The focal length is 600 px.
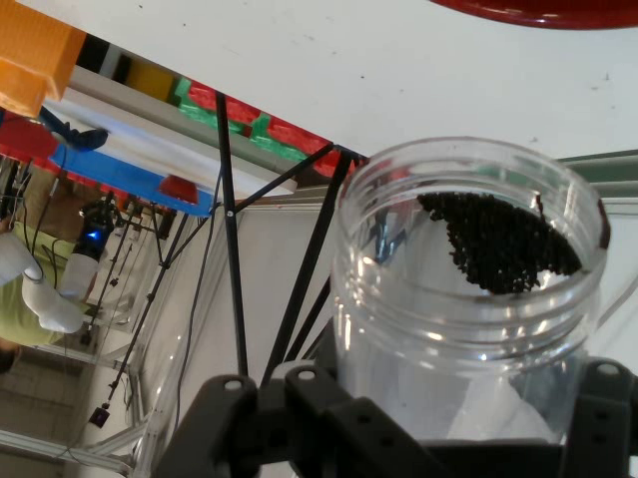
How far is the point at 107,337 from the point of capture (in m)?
5.021

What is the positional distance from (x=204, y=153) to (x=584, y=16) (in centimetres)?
109.5

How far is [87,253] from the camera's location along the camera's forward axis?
1622 millimetres

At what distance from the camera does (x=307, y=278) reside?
3.036 ft

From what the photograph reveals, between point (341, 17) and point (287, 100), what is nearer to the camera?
point (341, 17)

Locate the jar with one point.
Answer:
(467, 300)

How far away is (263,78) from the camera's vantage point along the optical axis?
2.041ft

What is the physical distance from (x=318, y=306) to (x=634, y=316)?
1.613 feet

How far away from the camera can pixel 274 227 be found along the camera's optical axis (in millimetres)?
2211

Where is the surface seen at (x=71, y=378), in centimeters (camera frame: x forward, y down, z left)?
(457.3, 105.3, 186.1)

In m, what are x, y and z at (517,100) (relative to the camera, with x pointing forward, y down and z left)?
(0.461, -0.105, -0.150)

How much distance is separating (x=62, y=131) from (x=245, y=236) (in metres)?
1.250

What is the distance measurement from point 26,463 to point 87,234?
2.827 m

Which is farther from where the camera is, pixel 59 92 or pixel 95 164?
pixel 95 164

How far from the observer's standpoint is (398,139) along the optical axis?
0.663 metres

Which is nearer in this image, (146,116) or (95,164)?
(146,116)

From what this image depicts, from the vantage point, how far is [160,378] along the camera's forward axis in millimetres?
3214

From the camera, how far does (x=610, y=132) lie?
45.9 cm
